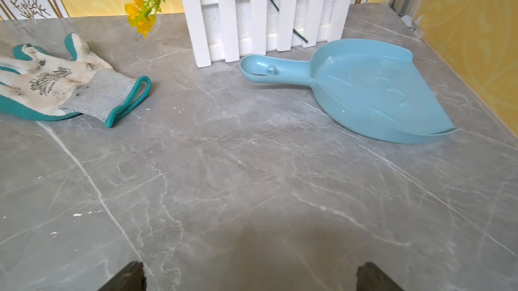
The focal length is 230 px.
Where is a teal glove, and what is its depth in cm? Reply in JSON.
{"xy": [49, 85], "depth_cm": 25.4}
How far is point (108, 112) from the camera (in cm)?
22.5
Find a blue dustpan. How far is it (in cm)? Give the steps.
Position in the image: (367, 88)
Endpoints: (250, 55), (442, 107)
Size in pixels = sqrt((442 - 250)^2 + (107 - 55)^2) = 199 px
Physical size: about 20.5 cm
Distance from the camera = focal length * physical size / size in pixels = 230 * 20.5 / 199 = 23.7 cm
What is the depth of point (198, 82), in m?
0.276
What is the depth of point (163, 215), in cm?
17.7
